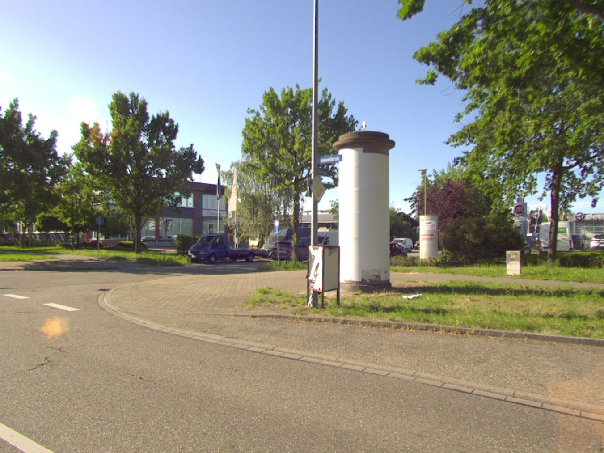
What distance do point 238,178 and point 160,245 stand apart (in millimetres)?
16373

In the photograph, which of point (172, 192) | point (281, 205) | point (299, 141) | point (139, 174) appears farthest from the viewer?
point (281, 205)

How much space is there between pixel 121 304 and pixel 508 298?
9.12m

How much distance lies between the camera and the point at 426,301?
1005cm

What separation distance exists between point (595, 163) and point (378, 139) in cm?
1013

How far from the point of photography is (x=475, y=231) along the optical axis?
1904 centimetres

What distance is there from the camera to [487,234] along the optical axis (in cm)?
1949

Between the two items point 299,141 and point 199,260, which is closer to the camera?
point 299,141

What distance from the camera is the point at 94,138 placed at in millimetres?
30170

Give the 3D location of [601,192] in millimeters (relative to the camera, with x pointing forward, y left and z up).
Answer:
(14489, -9311, 1044)

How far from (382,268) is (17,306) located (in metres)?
9.06

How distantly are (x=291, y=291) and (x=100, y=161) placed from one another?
22.9 m

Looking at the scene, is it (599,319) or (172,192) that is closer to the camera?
(599,319)

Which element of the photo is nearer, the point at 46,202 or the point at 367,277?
the point at 367,277

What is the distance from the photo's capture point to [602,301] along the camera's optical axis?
953 cm

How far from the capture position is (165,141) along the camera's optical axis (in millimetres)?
33795

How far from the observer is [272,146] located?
24.8 meters

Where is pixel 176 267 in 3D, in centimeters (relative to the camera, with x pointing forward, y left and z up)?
(2815, 807, -256)

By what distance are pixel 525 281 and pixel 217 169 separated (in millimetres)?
30193

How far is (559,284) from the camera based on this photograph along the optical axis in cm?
1384

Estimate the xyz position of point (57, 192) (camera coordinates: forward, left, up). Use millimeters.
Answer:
(32440, 18332, 2488)

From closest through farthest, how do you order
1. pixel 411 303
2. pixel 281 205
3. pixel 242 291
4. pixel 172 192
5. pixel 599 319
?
1. pixel 599 319
2. pixel 411 303
3. pixel 242 291
4. pixel 172 192
5. pixel 281 205

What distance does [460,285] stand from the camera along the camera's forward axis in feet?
42.3
